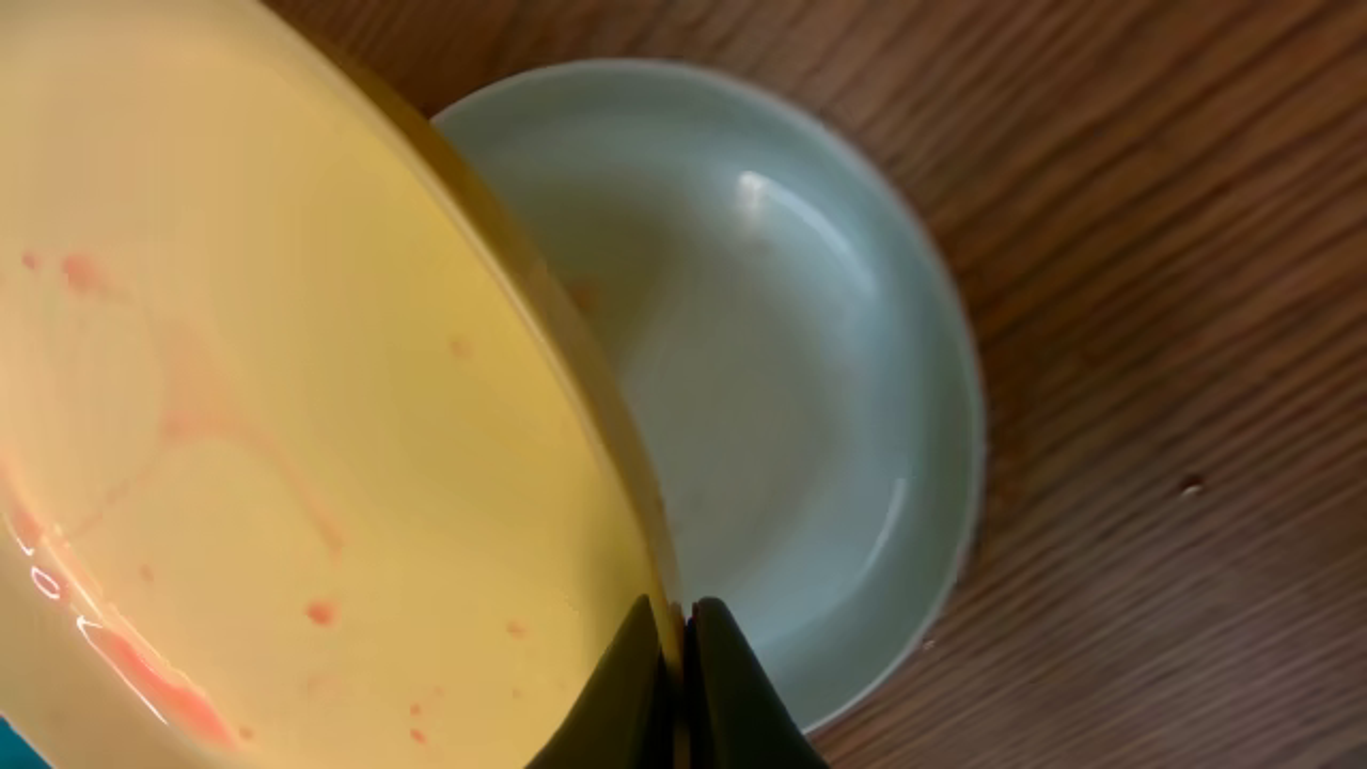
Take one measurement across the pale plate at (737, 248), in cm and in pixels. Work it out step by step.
True span ≈ 15.7 cm
Edge pixels: (619, 60), (917, 636)
Span in the image = √((917 - 619)² + (636 - 60)²) = 649 px
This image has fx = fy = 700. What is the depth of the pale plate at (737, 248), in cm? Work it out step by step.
Depth = focal length · true span / span in the image = 700 · 15.7 / 649 = 16.9 cm
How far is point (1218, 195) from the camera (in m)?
0.15
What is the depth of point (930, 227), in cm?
17.2
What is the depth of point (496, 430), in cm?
9.7
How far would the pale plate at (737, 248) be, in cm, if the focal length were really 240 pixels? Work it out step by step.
Depth = focal length · true span / span in the image = 240 · 15.7 / 649 = 5.8 cm
